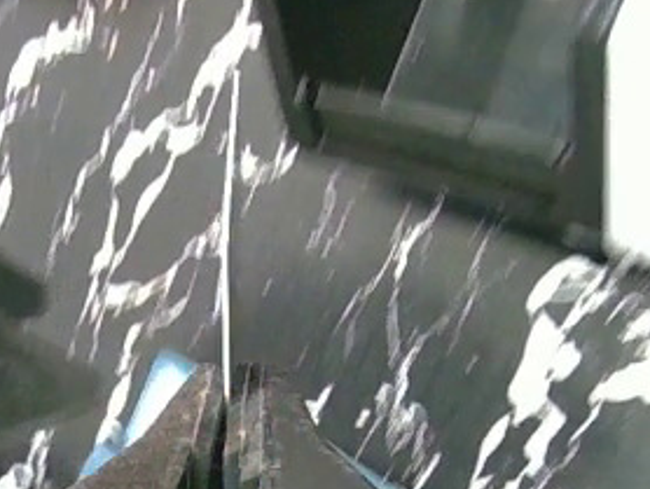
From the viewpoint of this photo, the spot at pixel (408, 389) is 312mm away.
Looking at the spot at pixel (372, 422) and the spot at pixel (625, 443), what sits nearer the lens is the spot at pixel (625, 443).
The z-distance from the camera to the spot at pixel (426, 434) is 304mm.
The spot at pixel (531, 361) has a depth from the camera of 291mm.
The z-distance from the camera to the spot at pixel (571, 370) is 283mm.
